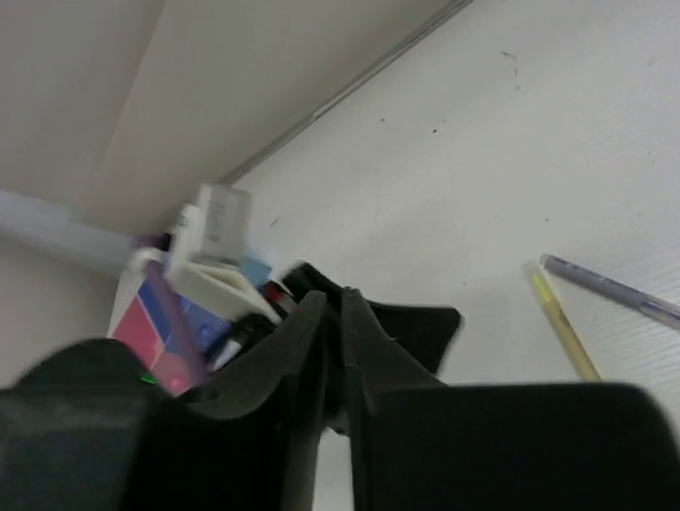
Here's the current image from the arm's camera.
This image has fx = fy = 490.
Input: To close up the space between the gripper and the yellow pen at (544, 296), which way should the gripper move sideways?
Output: right
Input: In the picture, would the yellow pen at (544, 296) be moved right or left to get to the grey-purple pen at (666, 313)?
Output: right
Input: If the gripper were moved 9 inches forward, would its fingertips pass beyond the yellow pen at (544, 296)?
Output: yes
